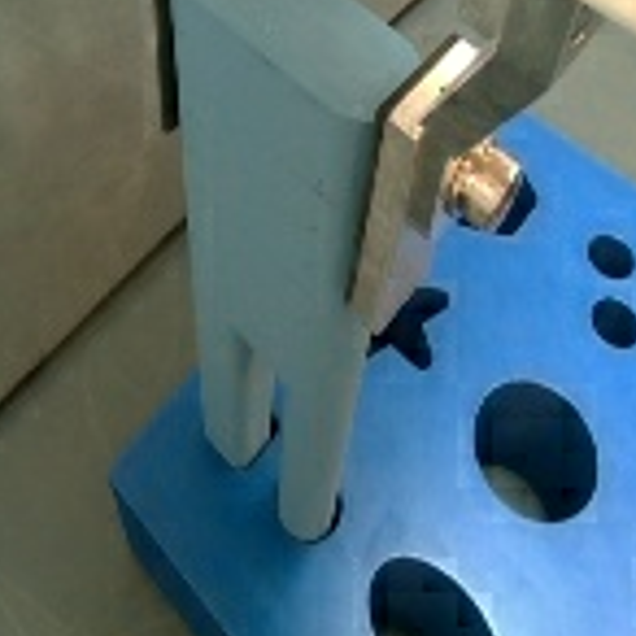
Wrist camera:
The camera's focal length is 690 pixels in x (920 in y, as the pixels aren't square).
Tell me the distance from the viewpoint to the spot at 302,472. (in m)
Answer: 0.198
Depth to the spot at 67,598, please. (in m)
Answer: 0.265
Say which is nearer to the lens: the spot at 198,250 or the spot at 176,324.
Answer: spot at 198,250
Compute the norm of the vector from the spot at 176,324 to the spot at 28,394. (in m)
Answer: 0.074
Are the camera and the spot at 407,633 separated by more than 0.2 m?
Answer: Yes.
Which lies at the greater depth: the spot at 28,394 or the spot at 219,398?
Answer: spot at 28,394
